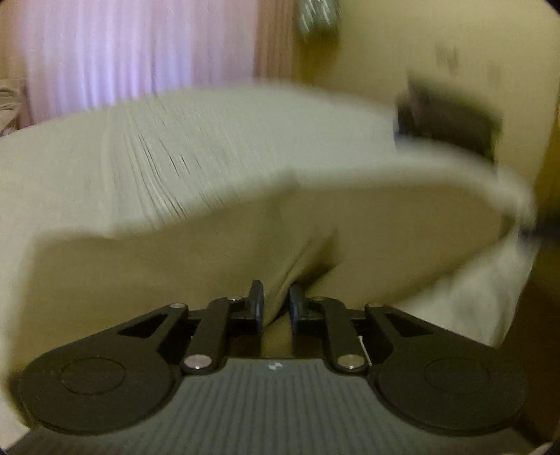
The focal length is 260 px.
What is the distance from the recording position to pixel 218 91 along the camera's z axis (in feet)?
3.621

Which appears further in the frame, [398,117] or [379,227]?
[398,117]

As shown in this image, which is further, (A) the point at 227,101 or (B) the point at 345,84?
(B) the point at 345,84

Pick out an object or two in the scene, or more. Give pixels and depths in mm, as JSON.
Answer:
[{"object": "olive-brown garment", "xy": [217, 259], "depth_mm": 184}]

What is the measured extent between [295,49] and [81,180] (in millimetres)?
2090

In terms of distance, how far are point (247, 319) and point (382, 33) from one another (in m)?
2.176

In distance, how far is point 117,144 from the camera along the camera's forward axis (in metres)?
0.490

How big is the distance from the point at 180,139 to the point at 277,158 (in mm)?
233

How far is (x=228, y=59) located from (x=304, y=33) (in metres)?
0.649

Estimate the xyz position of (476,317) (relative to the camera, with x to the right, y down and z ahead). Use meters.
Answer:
(0.159, 0.074, 0.152)

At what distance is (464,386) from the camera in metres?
0.041

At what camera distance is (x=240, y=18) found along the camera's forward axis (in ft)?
4.827

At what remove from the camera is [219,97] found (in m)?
0.969

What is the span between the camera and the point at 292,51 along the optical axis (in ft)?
5.932

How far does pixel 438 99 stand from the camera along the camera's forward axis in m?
0.528

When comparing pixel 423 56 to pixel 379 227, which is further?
pixel 423 56

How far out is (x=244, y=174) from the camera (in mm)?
378

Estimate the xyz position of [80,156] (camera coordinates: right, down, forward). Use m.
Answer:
(-0.429, -0.151, 0.433)
